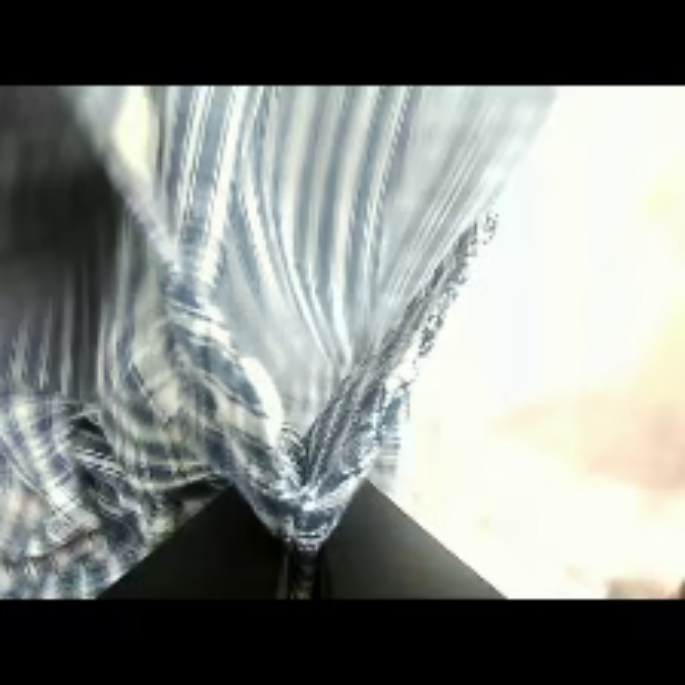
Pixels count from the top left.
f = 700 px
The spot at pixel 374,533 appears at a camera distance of 11 cm.
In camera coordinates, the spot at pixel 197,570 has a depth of 10 cm.
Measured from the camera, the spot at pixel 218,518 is 11 cm away.
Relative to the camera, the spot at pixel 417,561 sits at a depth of 10 cm.
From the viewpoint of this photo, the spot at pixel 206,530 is 11 cm away.
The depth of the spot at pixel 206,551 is 10 cm.
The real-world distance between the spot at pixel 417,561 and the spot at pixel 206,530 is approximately 3 cm.
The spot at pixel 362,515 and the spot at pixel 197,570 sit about 3 cm from each other.
